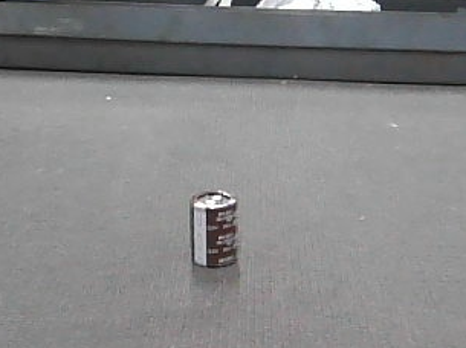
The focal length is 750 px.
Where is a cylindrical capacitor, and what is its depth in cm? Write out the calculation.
Location: (214, 228)
Edges: (214, 191), (214, 267)
Span in the image = 267 - 191 = 76 px
True span ~ 4.8 cm
Distance = focal length * true span / span in the image = 750 * 4.8 / 76 = 47.4 cm
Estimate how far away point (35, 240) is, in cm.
50.7
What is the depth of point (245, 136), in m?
0.718
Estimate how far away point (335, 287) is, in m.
0.460
